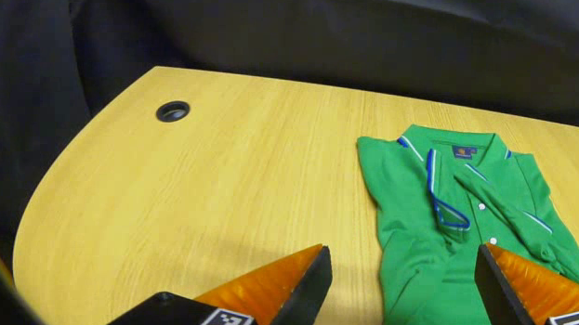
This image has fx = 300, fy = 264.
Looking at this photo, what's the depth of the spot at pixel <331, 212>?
It's about 30.1 cm away.
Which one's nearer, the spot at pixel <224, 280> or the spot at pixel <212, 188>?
Pretty sure it's the spot at pixel <224, 280>.
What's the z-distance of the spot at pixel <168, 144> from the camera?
38.6 cm, roughly.
